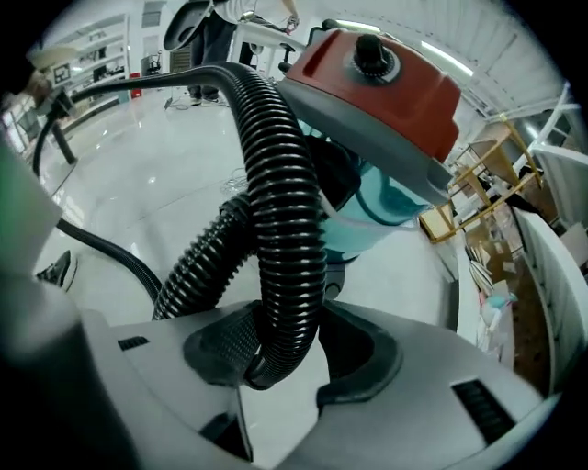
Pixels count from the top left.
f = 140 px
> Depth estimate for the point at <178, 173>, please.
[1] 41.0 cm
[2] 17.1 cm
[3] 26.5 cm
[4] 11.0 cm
[1]
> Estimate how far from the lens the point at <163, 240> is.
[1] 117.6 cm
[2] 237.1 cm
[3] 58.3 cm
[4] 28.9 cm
[4]
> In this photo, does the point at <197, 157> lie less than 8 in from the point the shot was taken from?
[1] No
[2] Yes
[1]
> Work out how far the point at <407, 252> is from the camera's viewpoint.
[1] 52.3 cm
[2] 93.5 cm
[1]
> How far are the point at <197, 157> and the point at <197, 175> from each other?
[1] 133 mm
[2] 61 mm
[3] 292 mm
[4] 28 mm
[1]
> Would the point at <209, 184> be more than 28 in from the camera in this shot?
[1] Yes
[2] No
[2]
